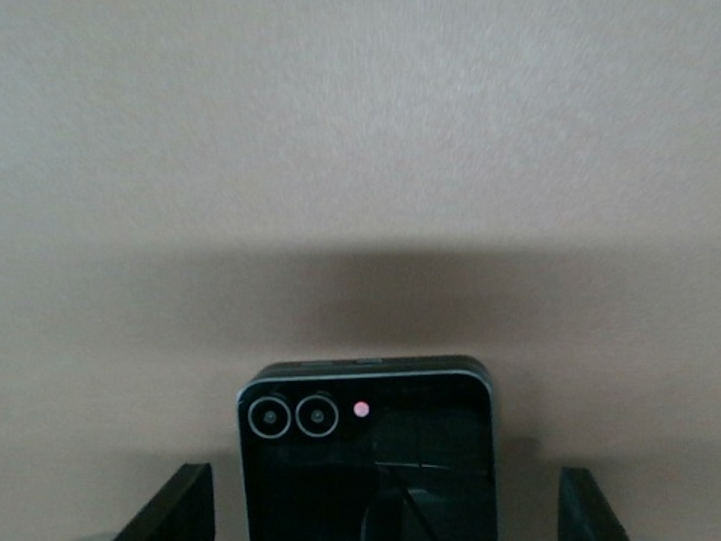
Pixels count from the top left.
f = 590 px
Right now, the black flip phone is 1.1in from the gripper tips.
